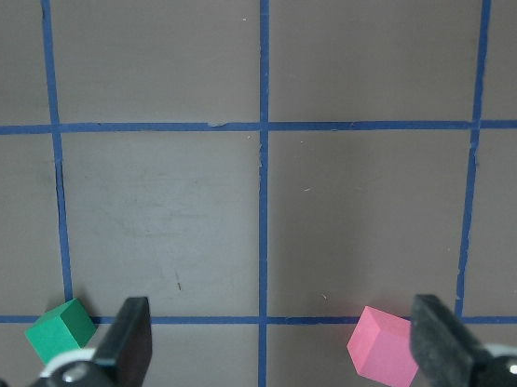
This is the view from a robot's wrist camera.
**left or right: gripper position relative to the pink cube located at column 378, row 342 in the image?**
left

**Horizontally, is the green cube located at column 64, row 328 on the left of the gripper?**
yes

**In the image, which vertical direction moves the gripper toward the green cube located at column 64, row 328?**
down

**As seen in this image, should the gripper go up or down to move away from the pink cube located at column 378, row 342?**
up

